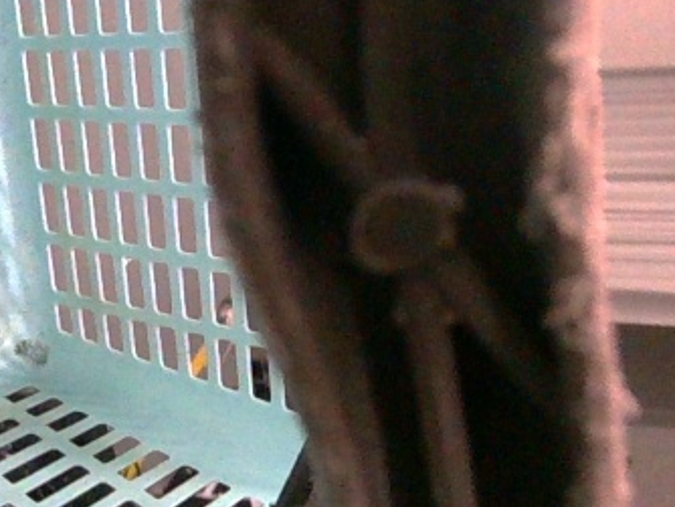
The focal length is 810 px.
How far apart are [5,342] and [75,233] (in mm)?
58

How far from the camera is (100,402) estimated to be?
32.0 cm

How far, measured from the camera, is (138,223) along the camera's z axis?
31.8cm

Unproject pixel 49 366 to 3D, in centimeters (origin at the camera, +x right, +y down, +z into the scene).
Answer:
(-12.1, 4.7, 33.2)

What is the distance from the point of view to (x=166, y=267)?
0.32 meters

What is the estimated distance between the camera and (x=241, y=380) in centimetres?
32.8

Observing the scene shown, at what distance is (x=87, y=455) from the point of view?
0.30 metres

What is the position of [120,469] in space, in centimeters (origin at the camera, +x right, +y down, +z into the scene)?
(-8.0, 7.9, 29.3)

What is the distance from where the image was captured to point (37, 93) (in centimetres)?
30.6

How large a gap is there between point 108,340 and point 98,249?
0.04 metres

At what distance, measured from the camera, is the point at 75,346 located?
0.33 m

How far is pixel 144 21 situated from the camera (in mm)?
311
